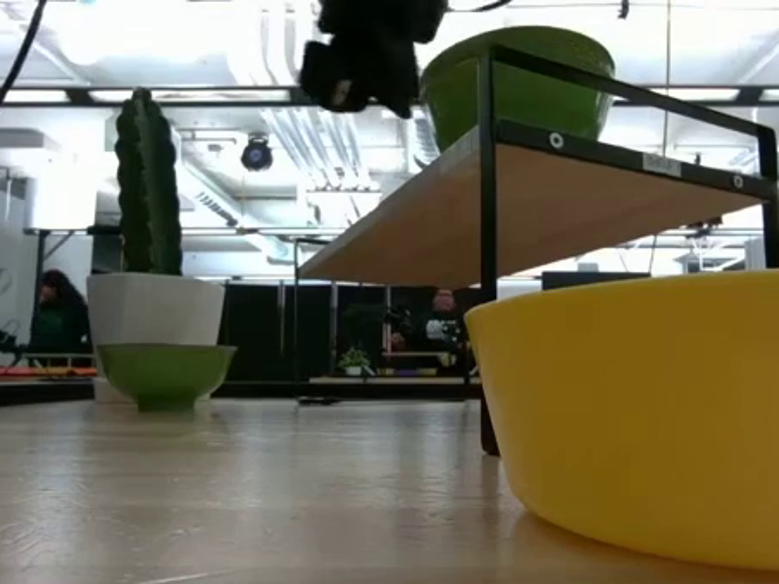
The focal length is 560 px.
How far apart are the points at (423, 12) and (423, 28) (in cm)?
1.5
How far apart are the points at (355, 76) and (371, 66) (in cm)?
1.6
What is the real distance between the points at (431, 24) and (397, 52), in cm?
10.0
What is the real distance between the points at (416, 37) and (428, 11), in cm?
2.5
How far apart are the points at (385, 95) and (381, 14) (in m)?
0.057
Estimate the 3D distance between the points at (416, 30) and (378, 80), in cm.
9.2
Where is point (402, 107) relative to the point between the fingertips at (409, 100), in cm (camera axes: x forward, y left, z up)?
0.4, 0.5, -0.4
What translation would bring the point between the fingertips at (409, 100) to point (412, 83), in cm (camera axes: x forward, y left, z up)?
-1.0, -0.3, 0.9
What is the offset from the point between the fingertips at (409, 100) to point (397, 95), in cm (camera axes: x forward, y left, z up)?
0.8, 0.9, 0.7
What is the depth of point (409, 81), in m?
0.409
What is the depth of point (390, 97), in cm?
42.4
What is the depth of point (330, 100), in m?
0.503
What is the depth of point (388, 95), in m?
0.424
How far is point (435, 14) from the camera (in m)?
0.476
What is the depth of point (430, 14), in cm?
47.5
